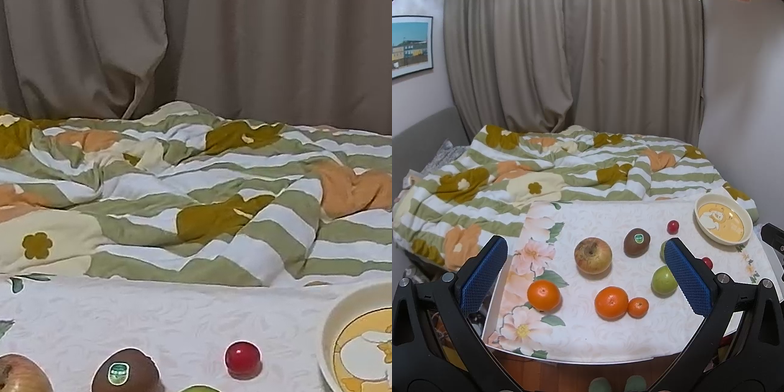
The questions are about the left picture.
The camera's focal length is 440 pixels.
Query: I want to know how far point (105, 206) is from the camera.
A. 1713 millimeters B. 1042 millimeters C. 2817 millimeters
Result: B.
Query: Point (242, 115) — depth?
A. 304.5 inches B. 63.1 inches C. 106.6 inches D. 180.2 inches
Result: B.
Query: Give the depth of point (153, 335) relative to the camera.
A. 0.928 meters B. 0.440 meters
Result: B.
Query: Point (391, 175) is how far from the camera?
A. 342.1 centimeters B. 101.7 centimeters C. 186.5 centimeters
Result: B.
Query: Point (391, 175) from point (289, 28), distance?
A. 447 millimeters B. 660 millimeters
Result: B.
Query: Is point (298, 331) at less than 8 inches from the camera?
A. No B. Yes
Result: A.
